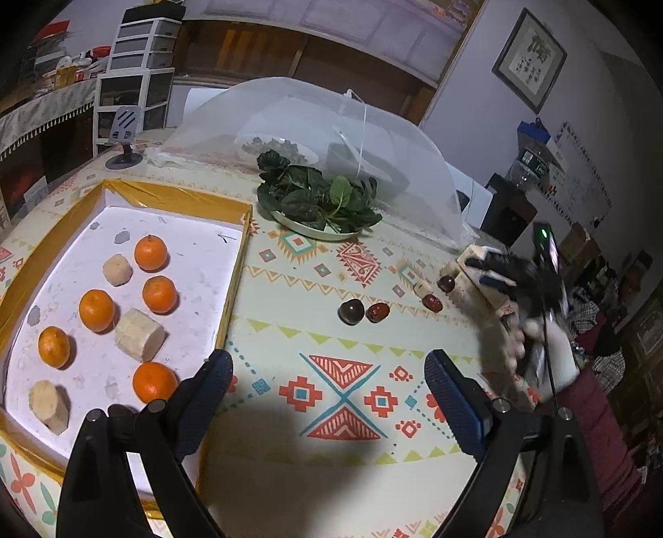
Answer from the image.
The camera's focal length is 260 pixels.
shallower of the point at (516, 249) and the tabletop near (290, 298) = the tabletop near (290, 298)
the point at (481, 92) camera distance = 1001 millimetres
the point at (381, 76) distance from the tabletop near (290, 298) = 1479 millimetres
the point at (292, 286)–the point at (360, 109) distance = 412 millimetres
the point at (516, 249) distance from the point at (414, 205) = 2072 millimetres
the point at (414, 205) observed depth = 478 millimetres
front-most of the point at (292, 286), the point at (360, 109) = the point at (292, 286)
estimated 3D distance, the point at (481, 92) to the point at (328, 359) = 1693 millimetres
